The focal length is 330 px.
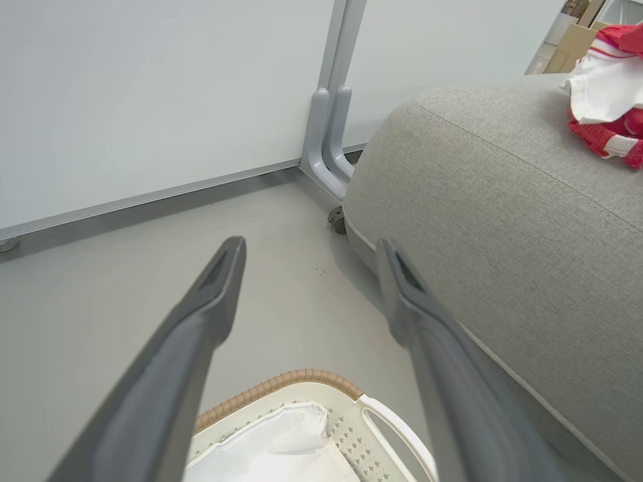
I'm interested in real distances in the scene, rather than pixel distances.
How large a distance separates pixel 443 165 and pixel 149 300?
46.6 cm

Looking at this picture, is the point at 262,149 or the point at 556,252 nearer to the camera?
the point at 556,252

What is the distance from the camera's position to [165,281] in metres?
0.526

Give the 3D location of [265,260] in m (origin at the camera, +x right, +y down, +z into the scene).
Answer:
(-0.104, 0.037, 0.609)

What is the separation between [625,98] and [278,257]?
51.9 centimetres

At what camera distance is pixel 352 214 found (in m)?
0.548

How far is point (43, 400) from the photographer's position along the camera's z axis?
0.366 meters

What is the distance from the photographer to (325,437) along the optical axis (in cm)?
36.3

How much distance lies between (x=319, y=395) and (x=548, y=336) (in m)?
0.258

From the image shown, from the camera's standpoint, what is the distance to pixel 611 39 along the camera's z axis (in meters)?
0.361

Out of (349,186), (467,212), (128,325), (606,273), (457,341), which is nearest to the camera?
(457,341)

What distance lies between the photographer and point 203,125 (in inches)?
20.96

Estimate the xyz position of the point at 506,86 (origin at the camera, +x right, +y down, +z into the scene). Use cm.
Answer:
(27.2, -22.8, 48.1)

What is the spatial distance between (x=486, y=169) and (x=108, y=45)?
19.00 inches

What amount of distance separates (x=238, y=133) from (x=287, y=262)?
25.7 centimetres

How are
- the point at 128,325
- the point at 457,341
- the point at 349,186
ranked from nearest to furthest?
the point at 457,341, the point at 128,325, the point at 349,186

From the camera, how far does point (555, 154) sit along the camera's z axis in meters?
0.362

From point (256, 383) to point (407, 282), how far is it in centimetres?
42.2

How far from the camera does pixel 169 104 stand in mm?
473

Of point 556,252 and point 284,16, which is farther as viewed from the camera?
point 284,16

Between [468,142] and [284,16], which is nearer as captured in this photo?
[468,142]

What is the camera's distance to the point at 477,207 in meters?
0.387

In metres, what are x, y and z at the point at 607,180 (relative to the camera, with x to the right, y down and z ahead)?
(0.294, -0.062, 0.339)
